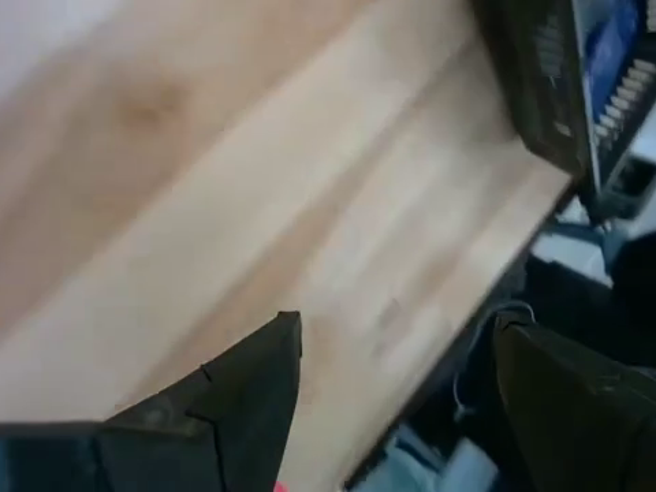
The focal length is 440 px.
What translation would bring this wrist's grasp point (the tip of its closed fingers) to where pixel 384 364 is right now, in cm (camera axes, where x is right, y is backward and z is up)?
(1.6, -15.1, -5.0)

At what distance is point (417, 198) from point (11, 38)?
163 millimetres

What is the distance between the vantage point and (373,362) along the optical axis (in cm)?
25.1

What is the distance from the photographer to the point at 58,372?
13.4cm

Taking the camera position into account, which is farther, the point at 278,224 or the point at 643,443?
the point at 278,224

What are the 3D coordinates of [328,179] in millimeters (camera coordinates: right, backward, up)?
(1, -172, 26)

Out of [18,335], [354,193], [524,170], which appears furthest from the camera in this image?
[524,170]

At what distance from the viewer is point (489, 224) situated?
27.8 cm

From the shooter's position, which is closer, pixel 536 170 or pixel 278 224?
pixel 278 224

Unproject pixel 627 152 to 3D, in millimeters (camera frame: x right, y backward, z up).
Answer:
(170, -238, 53)

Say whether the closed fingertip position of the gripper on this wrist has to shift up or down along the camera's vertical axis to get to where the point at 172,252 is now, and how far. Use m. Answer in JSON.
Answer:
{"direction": "up", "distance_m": 0.018}

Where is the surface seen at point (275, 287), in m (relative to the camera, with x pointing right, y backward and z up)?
(-0.020, -0.177, -0.017)

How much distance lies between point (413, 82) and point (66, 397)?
0.17 metres

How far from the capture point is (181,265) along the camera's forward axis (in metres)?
0.15

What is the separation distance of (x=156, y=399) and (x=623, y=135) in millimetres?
273

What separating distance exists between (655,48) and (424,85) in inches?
6.59

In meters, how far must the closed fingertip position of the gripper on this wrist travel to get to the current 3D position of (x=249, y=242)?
0.07

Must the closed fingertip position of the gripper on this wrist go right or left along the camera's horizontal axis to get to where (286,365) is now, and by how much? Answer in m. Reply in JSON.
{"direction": "left", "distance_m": 0.026}

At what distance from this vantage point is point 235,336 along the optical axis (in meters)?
0.17

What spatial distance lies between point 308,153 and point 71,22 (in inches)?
3.10

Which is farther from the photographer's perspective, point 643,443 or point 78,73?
point 78,73

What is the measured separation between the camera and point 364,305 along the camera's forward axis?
0.729ft

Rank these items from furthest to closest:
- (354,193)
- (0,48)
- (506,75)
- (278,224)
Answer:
(506,75), (354,193), (278,224), (0,48)

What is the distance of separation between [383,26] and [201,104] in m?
0.07

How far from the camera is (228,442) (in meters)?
0.06

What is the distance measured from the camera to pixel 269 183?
0.16 metres

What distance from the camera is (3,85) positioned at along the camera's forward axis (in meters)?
0.10
